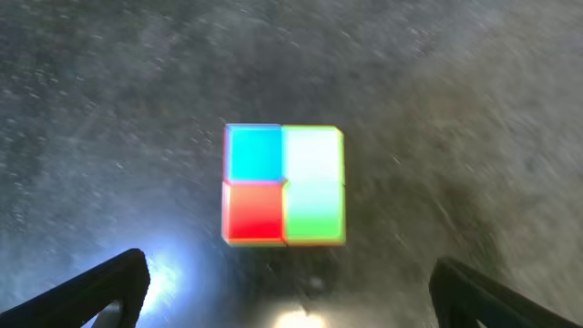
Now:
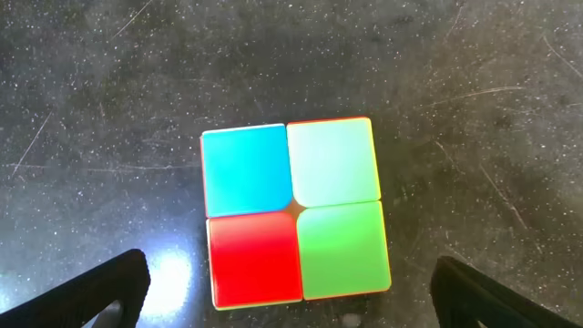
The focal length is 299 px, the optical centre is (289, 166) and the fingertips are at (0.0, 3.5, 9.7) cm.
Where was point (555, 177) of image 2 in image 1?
[476, 192]
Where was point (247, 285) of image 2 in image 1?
[248, 227]
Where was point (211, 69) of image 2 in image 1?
[230, 84]
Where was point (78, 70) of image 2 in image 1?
[128, 73]
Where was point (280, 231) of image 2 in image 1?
[273, 195]
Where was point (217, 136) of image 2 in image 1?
[238, 127]
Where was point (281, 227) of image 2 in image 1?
[274, 192]
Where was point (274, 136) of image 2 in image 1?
[275, 132]
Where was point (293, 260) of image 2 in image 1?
[280, 214]
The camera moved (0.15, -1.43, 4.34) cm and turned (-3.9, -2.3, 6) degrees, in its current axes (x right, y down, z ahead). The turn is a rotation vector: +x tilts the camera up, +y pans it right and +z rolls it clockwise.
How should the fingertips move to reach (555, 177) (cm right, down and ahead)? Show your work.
Same point in image 1: (476, 192)
Lens distortion: small
Without the rotation = (476, 192) rotated by (3.9, 2.3, -6) degrees = (494, 151)
Disparity in x = 494 - 555 = -61 px
Pixels from centre = 494 - 289 = 205 px
Depth = (focal length * move right - pixels from centre * move ahead) / disparity = (299 * 0.15 - 205 * 4.34) / (-61) = (44.85 - 889.7) / (-61) = -844.85 / (-61) = 13.8 cm
Right of the camera = (x - centre x) * depth / focal length = (555 - 289) * 13.8 / 299 = 12.3 cm
Down from the camera = (y - centre y) * depth / focal length = (177 - 166) * 13.8 / 299 = 0.5 cm
From the fingertips = (right, down, depth) - fingertips = (12.3, 0.5, 13.8) - (0.0, 3.5, 9.7) = (12.3, -3.0, 4.1) cm
Between the fingers? no
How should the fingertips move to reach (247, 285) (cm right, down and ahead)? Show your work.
Same point in image 1: (248, 227)
Lens distortion: small
Without the rotation = (248, 227) rotated by (3.9, 2.3, -6) degrees = (266, 209)
Disparity in y = 209 - 285 = -76 px
Pixels from centre = 209 - 166 = 43 px
Depth = (focal length * move down - pixels from centre * move ahead) / disparity = (299 * (-1.43) - 43 * 4.34) / (-76) = (-427.57 - 186.62) / (-76) = -614.19 / (-76) = 8.1 cm
Right of the camera = (x - centre x) * depth / focal length = (247 - 289) * 8.1 / 299 = -1.1 cm
Down from the camera = (y - centre y) * depth / focal length = (285 - 166) * 8.1 / 299 = 3.2 cm
From the fingertips = (right, down, depth) - fingertips = (-1.1, 3.2, 8.1) - (0.0, 3.5, 9.7) = (-1.1, -0.3, -1.6) cm
Between the fingers? yes
